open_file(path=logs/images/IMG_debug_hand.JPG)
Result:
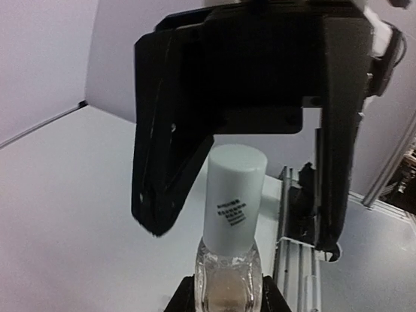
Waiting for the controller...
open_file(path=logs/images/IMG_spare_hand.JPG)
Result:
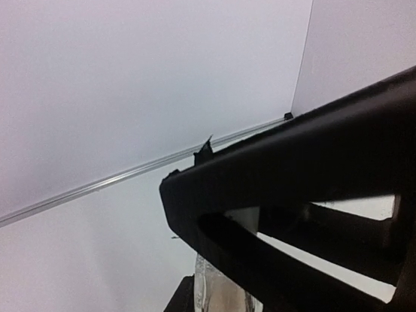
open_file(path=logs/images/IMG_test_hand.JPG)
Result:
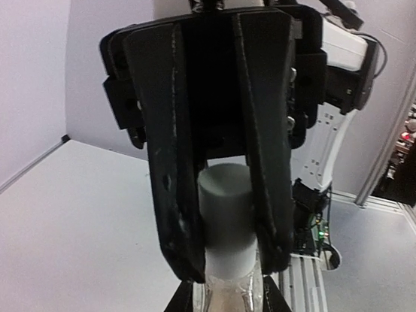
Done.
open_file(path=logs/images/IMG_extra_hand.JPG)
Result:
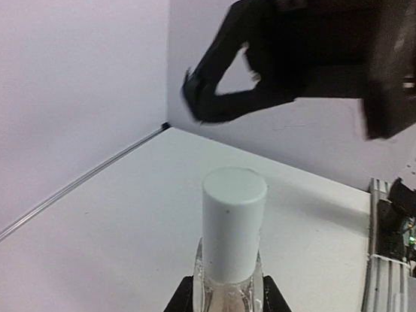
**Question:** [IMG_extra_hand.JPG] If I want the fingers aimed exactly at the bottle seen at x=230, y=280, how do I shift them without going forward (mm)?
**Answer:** Go 0 millimetres to the left and 24 millimetres up.

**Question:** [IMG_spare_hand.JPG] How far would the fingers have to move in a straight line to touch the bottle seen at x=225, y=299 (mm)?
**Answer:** That's about 26 millimetres.

